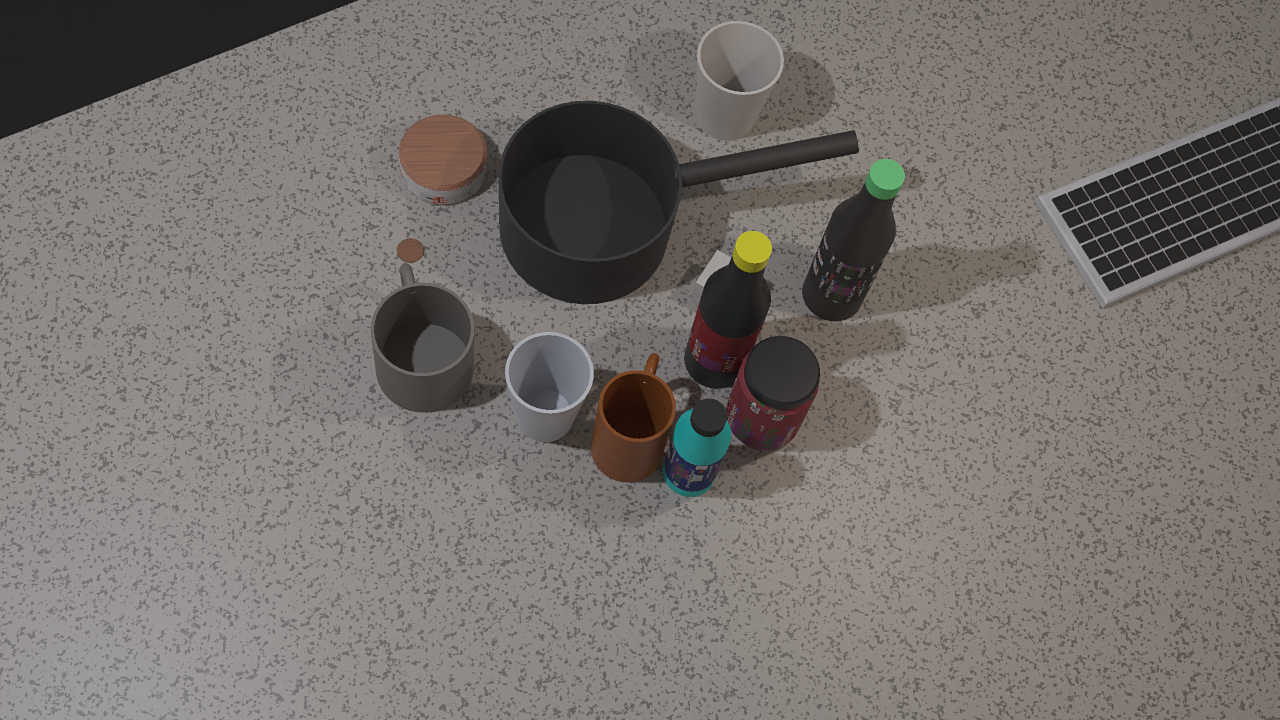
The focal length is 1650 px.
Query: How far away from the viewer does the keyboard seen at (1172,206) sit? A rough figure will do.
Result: 1.7 m
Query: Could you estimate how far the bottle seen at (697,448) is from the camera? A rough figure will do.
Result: 1.4 m
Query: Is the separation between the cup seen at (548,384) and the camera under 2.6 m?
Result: Yes
